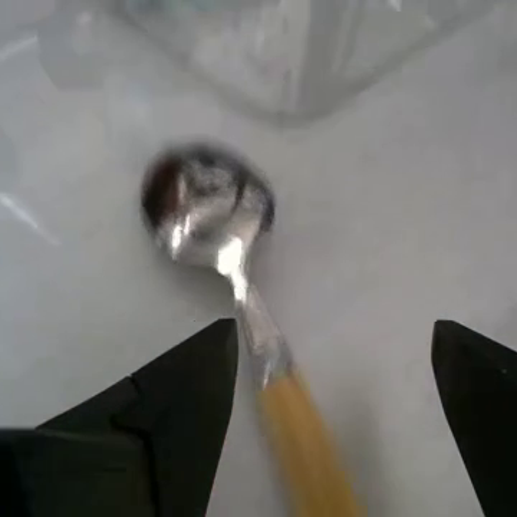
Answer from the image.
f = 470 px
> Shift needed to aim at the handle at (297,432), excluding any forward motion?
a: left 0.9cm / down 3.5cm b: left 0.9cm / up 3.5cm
a: left 0.9cm / down 3.5cm
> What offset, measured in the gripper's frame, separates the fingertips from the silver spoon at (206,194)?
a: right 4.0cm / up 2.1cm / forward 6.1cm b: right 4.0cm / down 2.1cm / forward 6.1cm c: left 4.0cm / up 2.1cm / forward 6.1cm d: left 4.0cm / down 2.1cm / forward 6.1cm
c: left 4.0cm / up 2.1cm / forward 6.1cm
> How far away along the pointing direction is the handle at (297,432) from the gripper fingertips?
0.9cm
